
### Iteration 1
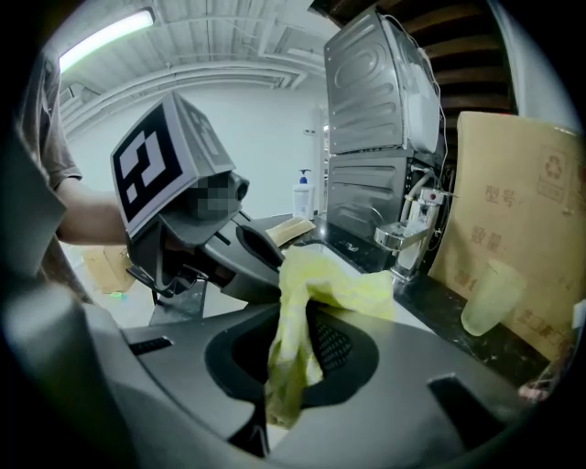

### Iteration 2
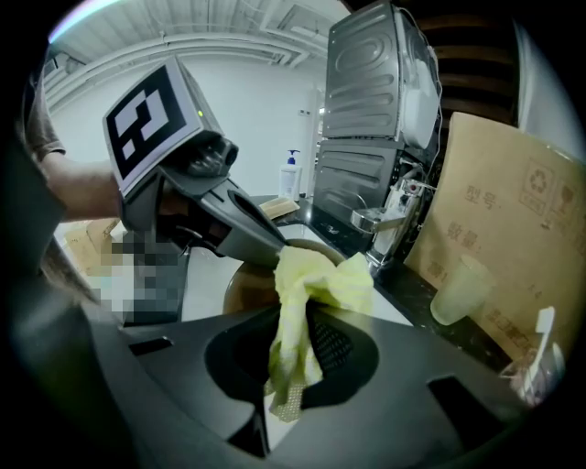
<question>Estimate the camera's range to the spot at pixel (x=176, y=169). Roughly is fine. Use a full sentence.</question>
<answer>The z-distance from the camera to the spot at pixel (x=176, y=169) is 6 centimeters.</answer>
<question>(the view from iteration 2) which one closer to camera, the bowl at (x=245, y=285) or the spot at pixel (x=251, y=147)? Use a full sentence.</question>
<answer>Comparing how far the bowl at (x=245, y=285) and the spot at pixel (x=251, y=147) are from the camera, the nearer is the bowl at (x=245, y=285).</answer>
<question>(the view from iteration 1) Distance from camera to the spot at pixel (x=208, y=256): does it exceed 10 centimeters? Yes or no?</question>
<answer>No.</answer>
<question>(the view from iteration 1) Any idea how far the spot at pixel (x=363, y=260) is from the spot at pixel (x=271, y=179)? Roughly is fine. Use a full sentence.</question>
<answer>Going straight from the spot at pixel (x=363, y=260) to the spot at pixel (x=271, y=179) covers 204 centimeters.</answer>
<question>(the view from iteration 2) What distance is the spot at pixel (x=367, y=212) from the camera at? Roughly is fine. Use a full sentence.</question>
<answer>The scene depth at the spot at pixel (x=367, y=212) is 18 centimeters.</answer>
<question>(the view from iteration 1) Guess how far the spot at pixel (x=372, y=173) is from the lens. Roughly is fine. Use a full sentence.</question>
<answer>The spot at pixel (x=372, y=173) is at a depth of 55 centimeters.</answer>
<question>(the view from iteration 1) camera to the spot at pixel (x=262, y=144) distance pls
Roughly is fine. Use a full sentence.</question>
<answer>The distance from the camera to the spot at pixel (x=262, y=144) is 182 centimeters.</answer>
